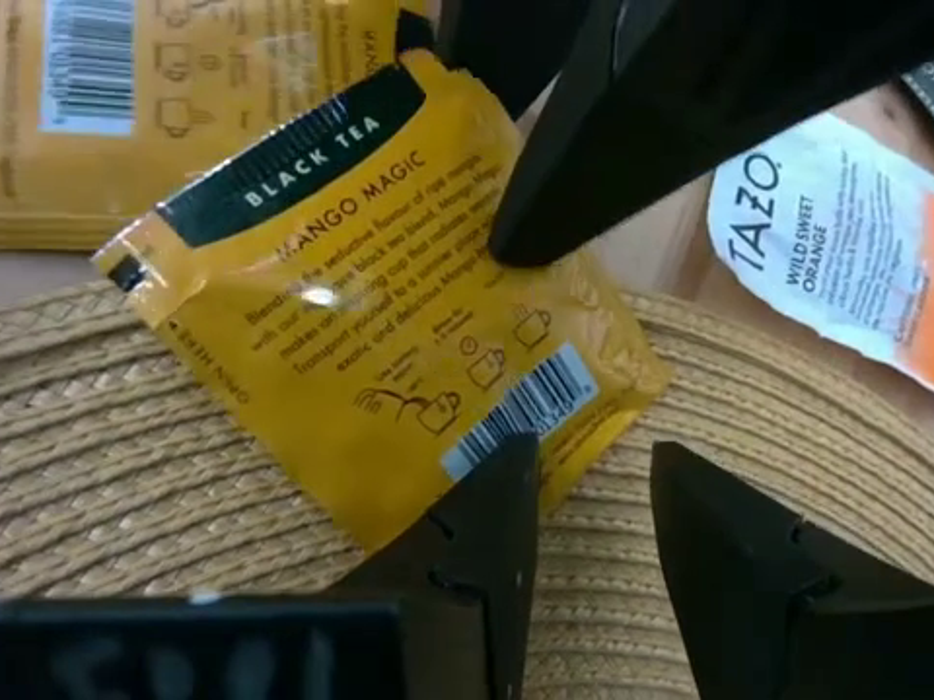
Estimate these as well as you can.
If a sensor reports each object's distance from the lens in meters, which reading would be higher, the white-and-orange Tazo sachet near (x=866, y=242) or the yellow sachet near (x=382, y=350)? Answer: The white-and-orange Tazo sachet.
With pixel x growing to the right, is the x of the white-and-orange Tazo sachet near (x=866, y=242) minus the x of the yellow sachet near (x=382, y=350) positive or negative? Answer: Positive.
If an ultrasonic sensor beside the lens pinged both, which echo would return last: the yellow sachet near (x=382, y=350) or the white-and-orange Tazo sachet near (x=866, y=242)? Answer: The white-and-orange Tazo sachet.
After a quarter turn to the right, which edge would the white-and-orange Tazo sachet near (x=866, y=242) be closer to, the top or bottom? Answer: Bottom.
